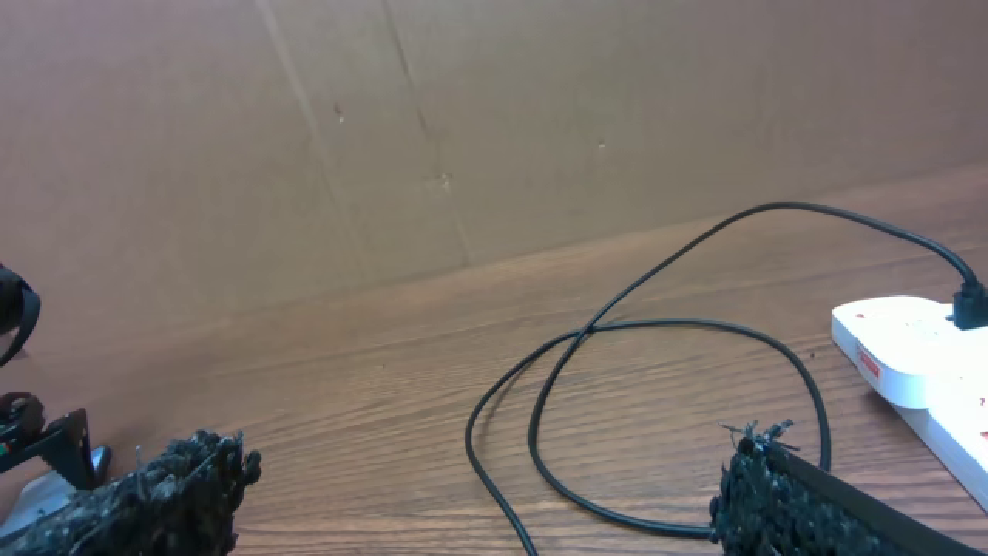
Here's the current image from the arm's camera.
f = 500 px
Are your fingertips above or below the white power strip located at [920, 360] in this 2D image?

Below

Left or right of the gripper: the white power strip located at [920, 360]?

Right

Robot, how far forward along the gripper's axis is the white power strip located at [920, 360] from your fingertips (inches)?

5.9 inches

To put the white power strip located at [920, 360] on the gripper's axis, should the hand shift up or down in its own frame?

Down

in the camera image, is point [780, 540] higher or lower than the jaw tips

Lower

